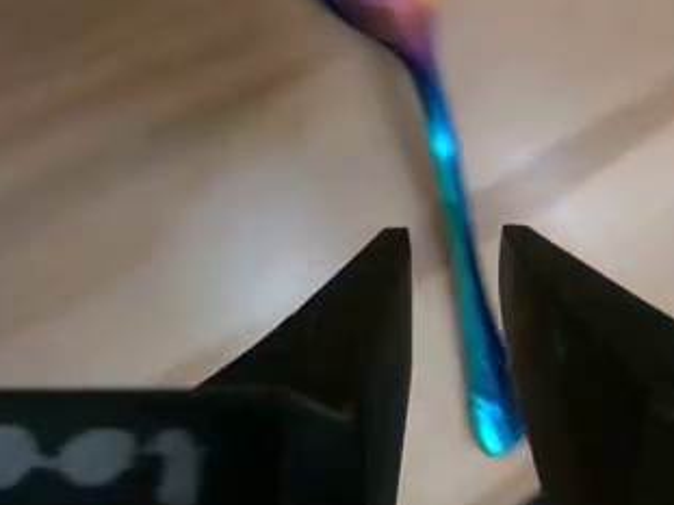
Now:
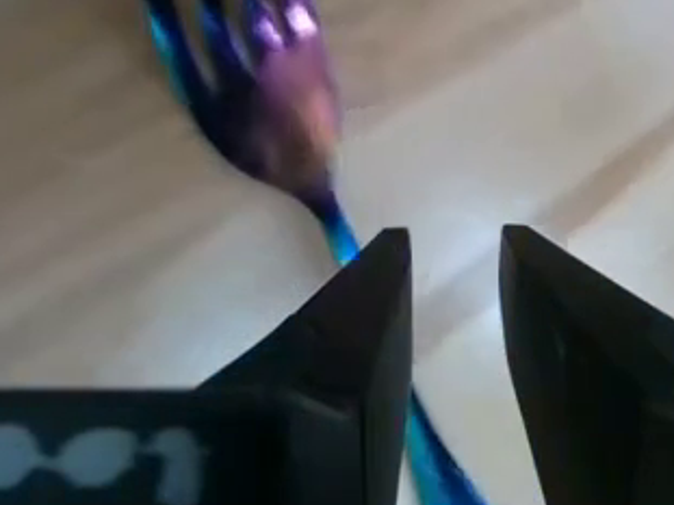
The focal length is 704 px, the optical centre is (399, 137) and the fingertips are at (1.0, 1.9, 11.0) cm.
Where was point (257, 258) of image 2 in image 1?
[351, 112]
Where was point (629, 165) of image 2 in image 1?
out of view
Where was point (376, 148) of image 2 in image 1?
[478, 11]
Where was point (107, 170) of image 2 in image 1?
out of view
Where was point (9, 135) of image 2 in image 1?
out of view
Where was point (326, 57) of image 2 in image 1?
out of view
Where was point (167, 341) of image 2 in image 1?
[247, 195]
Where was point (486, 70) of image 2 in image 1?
out of view
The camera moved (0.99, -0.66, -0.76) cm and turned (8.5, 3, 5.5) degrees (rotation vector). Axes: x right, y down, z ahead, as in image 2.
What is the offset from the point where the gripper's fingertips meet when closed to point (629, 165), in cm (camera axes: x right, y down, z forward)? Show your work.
Match in image 1: out of view, so can't triangulate
Depth ≈ 18.2 cm
Right of the camera = (x − centre x) × depth ÷ focal length = (629 − 399) × 18.2 ÷ 704 = 5.9 cm
Down from the camera = (y − centre y) × depth ÷ focal length = (165 − 137) × 18.2 ÷ 704 = 0.7 cm
Offset = (right, down, depth) − fingertips = (5.9, 0.7, 18.2) − (1.0, 1.9, 11.0) = (4.9, -1.2, 7.2) cm
Between the fingers? no
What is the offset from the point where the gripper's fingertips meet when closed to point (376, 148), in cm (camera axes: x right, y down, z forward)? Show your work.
Match in image 1: (478, 11)
Lens distortion: small
With the camera's turn undone = (478, 11) rotated by (-8.5, -3, -5.5) degrees = (433, 112)
Parallax in x = 433 − 376 = 57 px
Pixels from centre = 433 − 399 = 34 px
Depth = (focal length × move right − pixels from centre × move ahead) ÷ parallax = (704 × 0.99 − 34 × (-0.76)) ÷ 57 = (696.96 − (-25.84)) ÷ 57 = 722.8 ÷ 57 = 12.7 cm
Right of the camera = (x − centre x) × depth ÷ focal length = (376 − 399) × 12.7 ÷ 704 = -0.4 cm
Down from the camera = (y − centre y) × depth ÷ focal length = (148 − 137) × 12.7 ÷ 704 = 0.2 cm
Offset = (right, down, depth) − fingertips = (-0.4, 0.2, 12.7) − (1.0, 1.9, 11.0) = (-1.4, -1.7, 1.7) cm
Between the fingers? no
